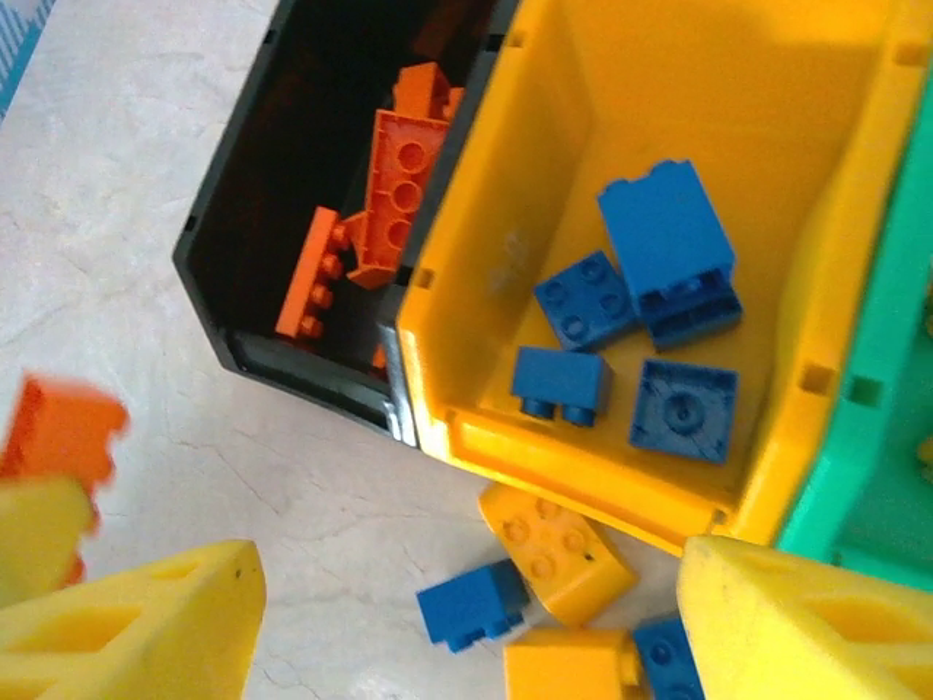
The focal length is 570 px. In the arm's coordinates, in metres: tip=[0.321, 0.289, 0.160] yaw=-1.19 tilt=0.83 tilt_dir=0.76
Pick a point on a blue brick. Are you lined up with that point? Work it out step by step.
Blue brick: pixel (685, 409)
Spot straight below the gripper: (600, 545)
Offset right in the image ≈ 0.035 m
Offset up in the image ≈ 0.044 m
Image right, in the arm's axes = (cos(yaw), sin(yaw)) = (cos(-1.19), sin(-1.19)) = (0.372, -0.928)
Image up, in the arm's axes = (-sin(yaw), cos(yaw)) = (0.928, 0.372)
Move = offset right × image right + offset up × image up = 0.035 × (0.372, -0.928) + 0.044 × (0.928, 0.372) = (0.054, -0.016) m
Goal = tip + move = (0.321, 0.289) + (0.054, -0.016) = (0.375, 0.273) m
Distance to move = √(0.054² + (-0.016)²) = 0.056 m
Lined up (within 0.02 m)? 0.056 ≥ 0.02, so no
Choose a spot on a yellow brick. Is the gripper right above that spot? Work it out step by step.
Yellow brick: pixel (575, 569)
Spot straight below the gripper: (600, 545)
Offset right in the image ≈ -0.009 m
Offset up in the image ≈ -0.008 m
Image right, in the arm's axes = (cos(yaw), sin(yaw)) = (cos(-1.19), sin(-1.19)) = (0.372, -0.928)
Image up, in the arm's axes = (-sin(yaw), cos(yaw)) = (0.928, 0.372)
Move = offset right × image right + offset up × image up = -0.009 × (0.372, -0.928) + (-0.008) × (0.928, 0.372) = (-0.011, 0.005) m
Goal = tip + move = (0.321, 0.289) + (-0.011, 0.005) = (0.310, 0.294) m
Distance to move = √((-0.011)² + 0.005²) = 0.012 m
Lined up (within 0.02 m)? 0.012 < 0.02, so yes
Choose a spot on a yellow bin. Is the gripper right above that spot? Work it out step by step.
Yellow bin: pixel (789, 98)
Spot straight below the gripper: (600, 545)
Offset right in the image ≈ 0.082 m
Offset up in the image ≈ 0.149 m
Image right, in the arm's axes = (cos(yaw), sin(yaw)) = (cos(-1.19), sin(-1.19)) = (0.372, -0.928)
Image up, in the arm's axes = (-sin(yaw), cos(yaw)) = (0.928, 0.372)
Move = offset right × image right + offset up × image up = 0.082 × (0.372, -0.928) + 0.149 × (0.928, 0.372) = (0.169, -0.021) m
Goal = tip + move = (0.321, 0.289) + (0.169, -0.021) = (0.490, 0.268) m
Distance to move = √(0.169² + (-0.021)²) = 0.170 m
Lined up (within 0.02 m)? 0.170 ≥ 0.02, so no
